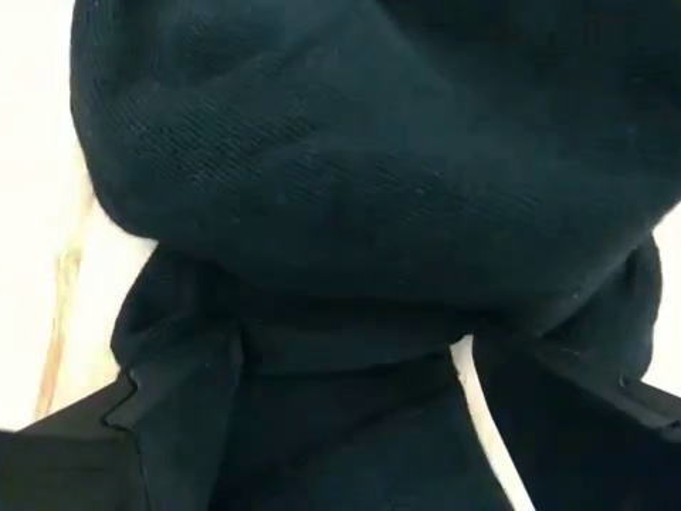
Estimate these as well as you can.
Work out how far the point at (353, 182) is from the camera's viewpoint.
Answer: 6.9 cm.
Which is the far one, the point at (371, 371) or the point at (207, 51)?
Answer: The point at (371, 371).
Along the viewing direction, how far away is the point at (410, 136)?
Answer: 6.9 cm.
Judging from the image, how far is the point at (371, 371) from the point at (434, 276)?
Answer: 3.7 cm.
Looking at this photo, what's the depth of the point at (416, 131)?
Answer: 7.0 cm.
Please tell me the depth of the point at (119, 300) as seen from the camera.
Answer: 9.4 cm.
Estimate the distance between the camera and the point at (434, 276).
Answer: 7.8 cm.
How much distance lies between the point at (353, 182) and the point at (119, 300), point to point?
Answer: 5.8 cm.
